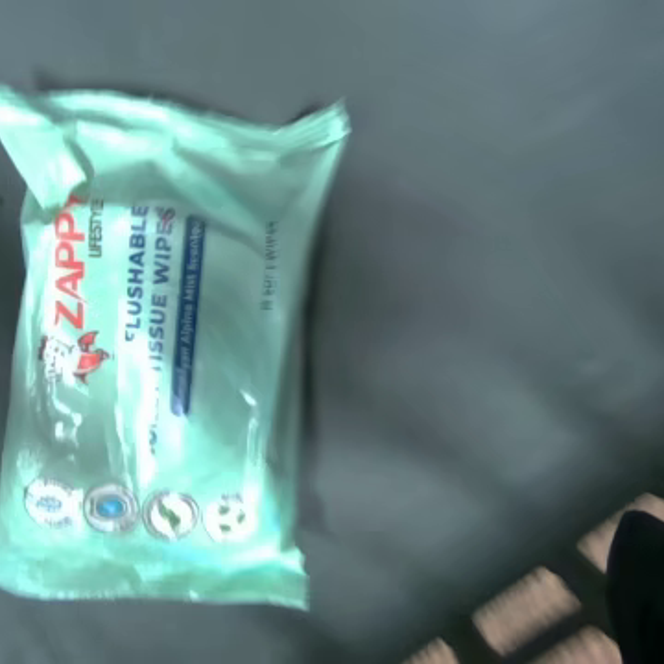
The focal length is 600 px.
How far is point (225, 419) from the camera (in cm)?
14.9
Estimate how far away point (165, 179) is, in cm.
14.8
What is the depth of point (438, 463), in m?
0.177
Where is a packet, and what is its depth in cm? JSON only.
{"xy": [172, 205], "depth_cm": 14.5}
